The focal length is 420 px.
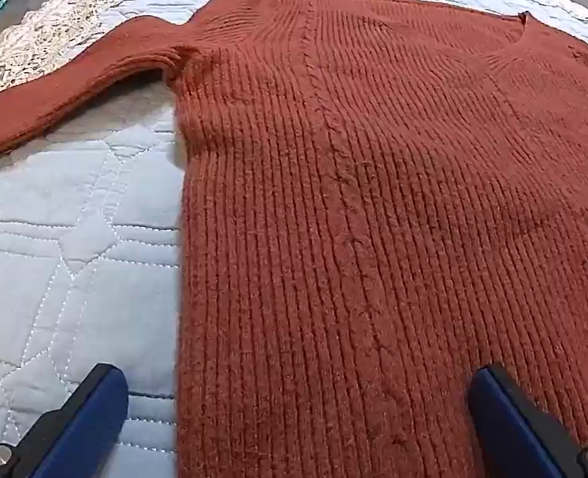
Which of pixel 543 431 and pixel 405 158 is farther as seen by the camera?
pixel 405 158

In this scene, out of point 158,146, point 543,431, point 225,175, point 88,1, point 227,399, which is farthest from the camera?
point 88,1

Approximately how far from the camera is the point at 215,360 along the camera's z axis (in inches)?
4.26

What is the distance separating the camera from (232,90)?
185 mm

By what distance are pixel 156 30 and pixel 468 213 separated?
8.07 inches

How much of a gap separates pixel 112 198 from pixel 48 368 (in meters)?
0.075

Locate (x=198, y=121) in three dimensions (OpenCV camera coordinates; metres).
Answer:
(-0.041, -0.050, 0.170)

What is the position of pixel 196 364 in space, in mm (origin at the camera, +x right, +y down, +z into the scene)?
(-27, 34, 107)

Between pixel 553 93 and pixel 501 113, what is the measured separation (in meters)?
0.070

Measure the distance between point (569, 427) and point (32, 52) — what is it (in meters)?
0.405

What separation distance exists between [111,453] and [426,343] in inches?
3.71

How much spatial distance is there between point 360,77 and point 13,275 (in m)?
0.188

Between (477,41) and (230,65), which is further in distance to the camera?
(477,41)

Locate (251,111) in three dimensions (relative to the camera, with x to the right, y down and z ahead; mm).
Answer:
(-18, -55, 174)

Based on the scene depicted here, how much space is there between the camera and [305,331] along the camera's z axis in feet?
0.377

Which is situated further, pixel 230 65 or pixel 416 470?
pixel 230 65

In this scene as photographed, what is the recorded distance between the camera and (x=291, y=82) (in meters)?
0.191

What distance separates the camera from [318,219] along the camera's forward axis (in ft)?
0.463

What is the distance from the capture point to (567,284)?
12.3 centimetres

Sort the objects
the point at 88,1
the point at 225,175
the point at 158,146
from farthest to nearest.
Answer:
1. the point at 88,1
2. the point at 158,146
3. the point at 225,175

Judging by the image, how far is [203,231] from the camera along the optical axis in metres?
0.137

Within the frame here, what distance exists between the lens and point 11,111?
0.185 meters

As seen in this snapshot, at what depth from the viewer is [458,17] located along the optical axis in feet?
0.969
